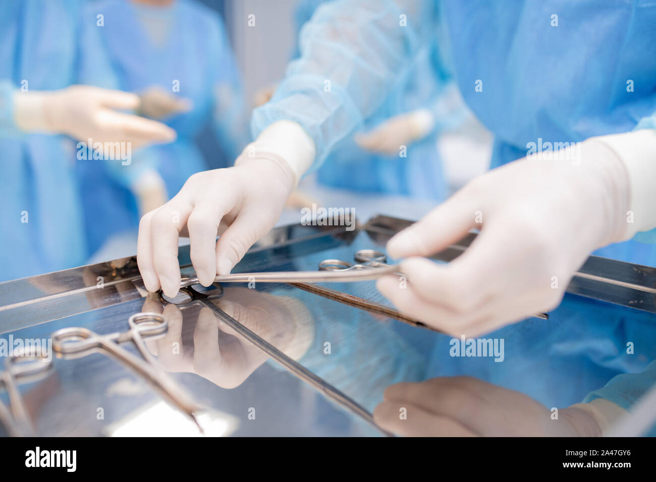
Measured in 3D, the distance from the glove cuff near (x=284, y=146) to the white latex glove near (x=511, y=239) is 26.4 cm.
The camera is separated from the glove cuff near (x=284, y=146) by 51.2 cm.
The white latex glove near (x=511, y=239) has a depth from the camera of 29.7 cm.
